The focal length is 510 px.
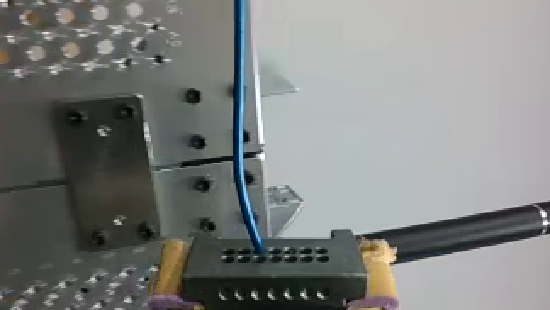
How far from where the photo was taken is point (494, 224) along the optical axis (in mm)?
452

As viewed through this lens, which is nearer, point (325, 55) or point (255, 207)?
point (255, 207)

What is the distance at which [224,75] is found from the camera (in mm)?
338

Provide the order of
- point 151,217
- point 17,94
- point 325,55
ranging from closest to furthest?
point 17,94 < point 151,217 < point 325,55

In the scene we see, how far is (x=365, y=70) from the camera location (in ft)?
1.491

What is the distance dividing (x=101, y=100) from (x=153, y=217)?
83mm

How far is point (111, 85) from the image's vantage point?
0.321 meters

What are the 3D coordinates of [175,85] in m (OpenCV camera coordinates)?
(-0.064, -0.045, 0.331)

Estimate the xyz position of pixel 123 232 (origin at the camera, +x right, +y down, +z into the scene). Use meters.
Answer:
(-0.101, 0.052, 0.336)

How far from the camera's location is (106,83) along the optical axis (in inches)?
12.62

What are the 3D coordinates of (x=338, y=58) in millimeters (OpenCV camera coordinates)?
(54, -83, 444)

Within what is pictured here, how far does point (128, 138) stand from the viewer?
325 mm

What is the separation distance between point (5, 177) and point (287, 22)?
0.240 metres

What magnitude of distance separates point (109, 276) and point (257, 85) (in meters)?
0.165

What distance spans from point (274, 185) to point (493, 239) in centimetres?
19.9

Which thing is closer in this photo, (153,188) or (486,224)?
(153,188)

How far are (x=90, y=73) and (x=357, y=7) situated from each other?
0.759 ft

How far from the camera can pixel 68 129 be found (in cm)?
31.6

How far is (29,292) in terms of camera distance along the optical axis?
1.099 ft

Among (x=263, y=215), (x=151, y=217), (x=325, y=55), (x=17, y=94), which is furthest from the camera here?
(x=325, y=55)

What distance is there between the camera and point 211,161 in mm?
349
